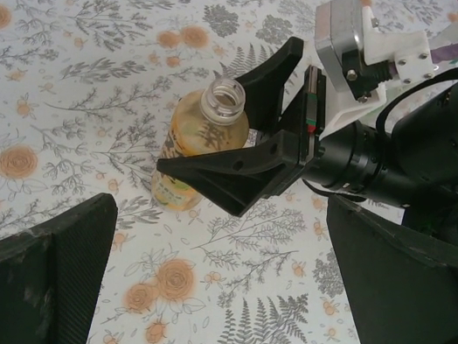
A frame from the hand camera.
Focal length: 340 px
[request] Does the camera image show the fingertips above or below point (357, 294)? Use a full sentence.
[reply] The fingertips appear above point (357, 294) in the camera image.
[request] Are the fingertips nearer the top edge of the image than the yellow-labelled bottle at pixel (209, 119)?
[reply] No.
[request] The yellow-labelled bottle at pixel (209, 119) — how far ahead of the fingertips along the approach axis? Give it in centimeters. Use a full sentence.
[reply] Projected onto the approach axis, the distance from the fingertips to the yellow-labelled bottle at pixel (209, 119) comes to 9.9 cm.
